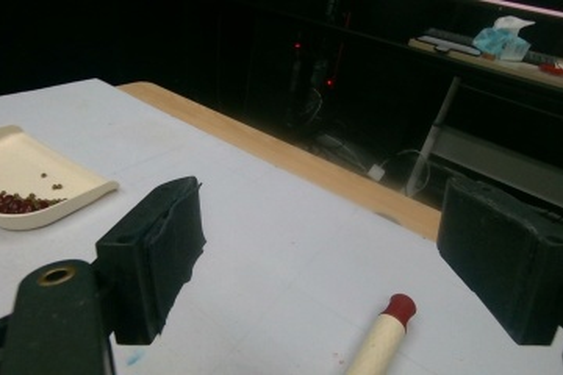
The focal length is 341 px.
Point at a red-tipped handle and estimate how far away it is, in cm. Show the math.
Pixel: (381, 335)
Endpoints: (369, 331), (398, 346)
Size in the image = sqrt((398 - 369)^2 + (346 - 331)^2) = 33 px
Physical size: about 2.2 cm
Depth = focal length * physical size / size in the image = 341 * 2.2 / 33 = 22.7 cm
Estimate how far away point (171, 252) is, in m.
0.079
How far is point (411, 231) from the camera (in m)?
0.378
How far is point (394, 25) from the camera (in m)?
1.745
